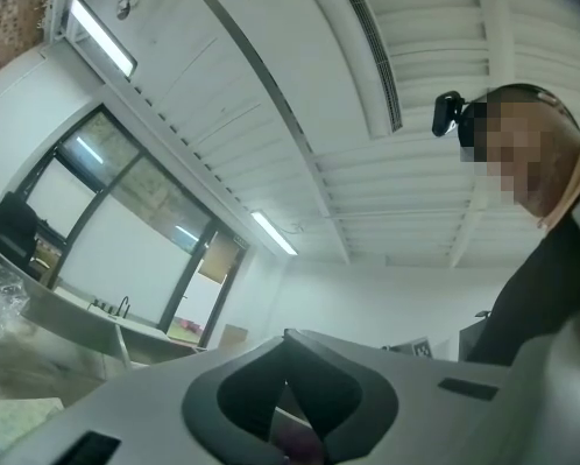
Okay, pixel x=227, y=276 versus pixel x=189, y=204: which one's closer to the camera?
Pixel x=189, y=204.

Okay, pixel x=179, y=281 versus pixel x=320, y=293: which one's closer to the camera?
Pixel x=179, y=281.

Okay, pixel x=252, y=171 versus pixel x=209, y=336: which one's closer to the camera?
Pixel x=252, y=171.

